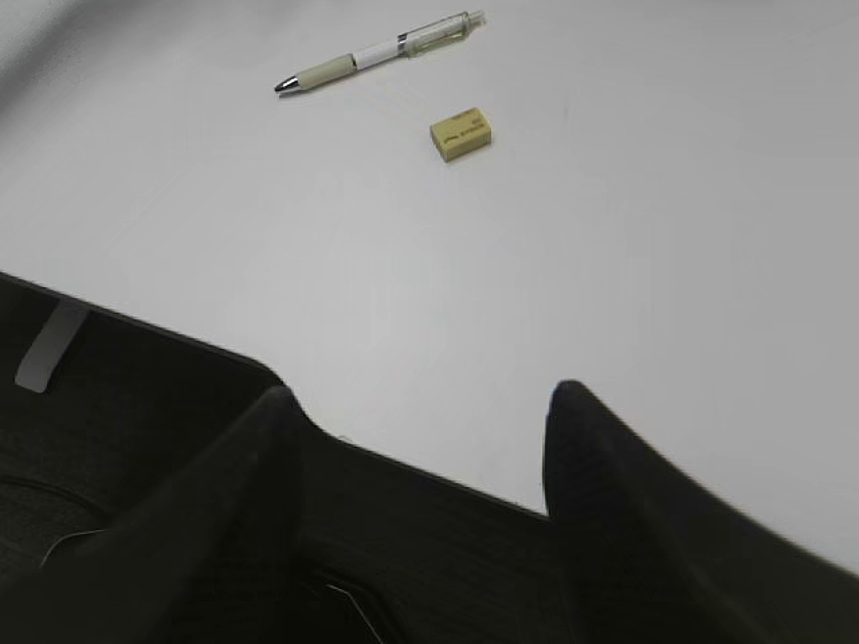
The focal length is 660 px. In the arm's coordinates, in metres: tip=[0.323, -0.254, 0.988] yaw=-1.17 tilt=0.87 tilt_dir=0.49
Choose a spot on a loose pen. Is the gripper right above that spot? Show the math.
Loose pen: at (379, 52)
Going straight down, the gripper lands at: (479, 582)
Offset right in the picture ≈ -0.044 m
Offset up in the picture ≈ 0.294 m
Picture right, in the arm's axes = (cos(yaw), sin(yaw)) = (cos(-1.17), sin(-1.17)) = (0.390, -0.921)
Picture up, in the arm's axes = (-sin(yaw), cos(yaw)) = (0.921, 0.390)
Move = offset right * picture right + offset up * picture up = -0.044 * (0.390, -0.921) + 0.294 * (0.921, 0.390) = (0.254, 0.155) m
Goal = tip + move = (0.323, -0.254) + (0.254, 0.155) = (0.577, -0.099) m
Length of the move = sqrt(0.254^2 + 0.155^2) = 0.298 m
Lined up (within 0.02 m)? 0.298 >= 0.02, so no
